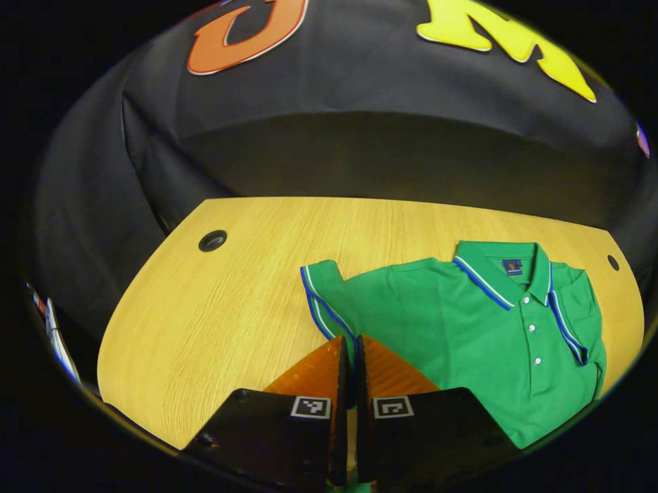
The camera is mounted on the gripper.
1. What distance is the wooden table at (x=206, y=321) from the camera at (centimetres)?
20.8
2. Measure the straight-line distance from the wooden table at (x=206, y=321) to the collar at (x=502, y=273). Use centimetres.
35.1
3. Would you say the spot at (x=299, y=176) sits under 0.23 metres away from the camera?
No.
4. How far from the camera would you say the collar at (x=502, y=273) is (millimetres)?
199
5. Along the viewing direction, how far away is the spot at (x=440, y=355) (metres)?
0.145
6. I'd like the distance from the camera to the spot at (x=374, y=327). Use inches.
7.2
